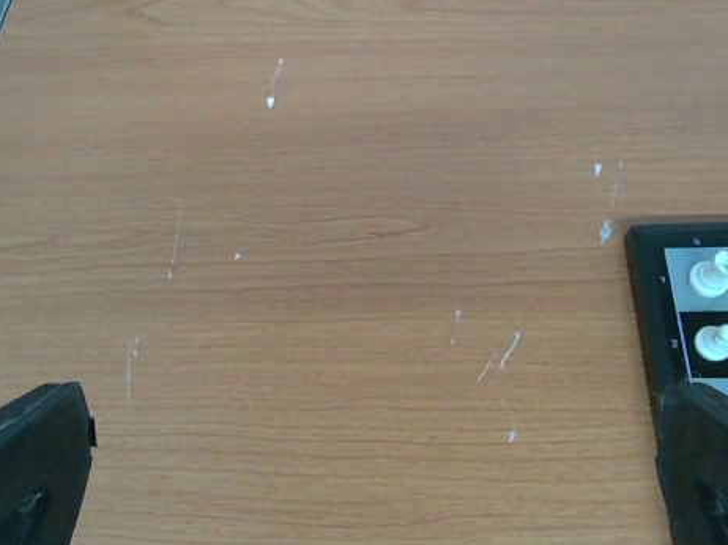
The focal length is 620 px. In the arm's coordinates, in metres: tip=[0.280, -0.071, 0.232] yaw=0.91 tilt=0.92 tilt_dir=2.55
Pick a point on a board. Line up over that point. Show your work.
Board: at (643, 293)
Spot straight below the gripper: (420, 491)
Gap right in the picture ≈ 0.114 m
Gap up in the picture ≈ 0.087 m
Picture right, in the arm's axes = (cos(yaw), sin(yaw)) = (cos(0.91), sin(0.91)) = (0.614, 0.790)
Picture up, in the arm's axes = (-sin(yaw), cos(yaw)) = (-0.790, 0.614)
Move = gap right · picture right + gap up · picture up = 0.114 · (0.614, 0.790) + 0.087 · (-0.790, 0.614) = (0.001, 0.143) m
Goal = tip + move = (0.280, -0.071) + (0.001, 0.143) = (0.281, 0.072) m
Length of the move = √(0.001² + 0.143²) = 0.143 m
Lined up before moving (within 0.02 m)? 0.143 ≥ 0.02, so no
